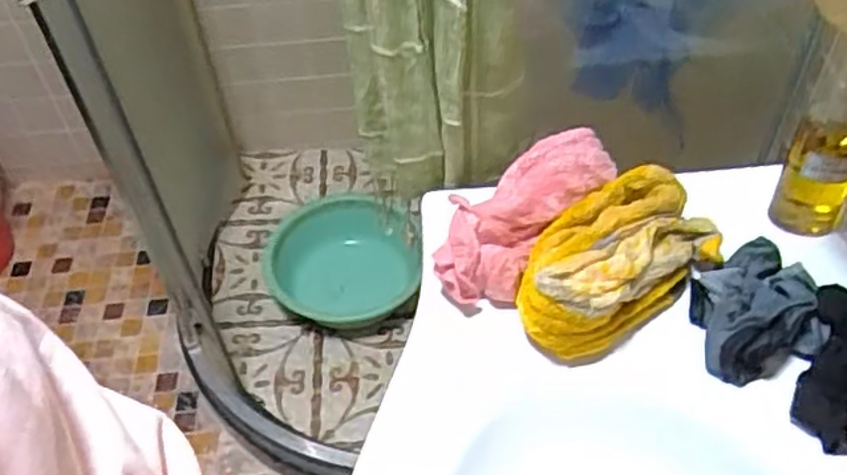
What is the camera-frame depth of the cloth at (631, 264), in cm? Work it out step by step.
Opposite edges: (535, 346), (707, 218)
Real size parallel to the image plane: about 17.1 cm
Apparent size = sqrt((707 - 535)^2 + (346 - 218)^2) = 214 px
Focal length: about 780 px
Depth = focal length * real size / apparent size = 780 * 17.1 / 214 = 62.3 cm
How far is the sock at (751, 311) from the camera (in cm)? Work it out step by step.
Opposite edges: (691, 323), (808, 273)
Real size parallel to the image plane: about 10.0 cm
Apparent size = sqrt((808 - 691)^2 + (323 - 273)^2) = 127 px
Depth = focal length * real size / apparent size = 780 * 10.0 / 127 = 61.4 cm
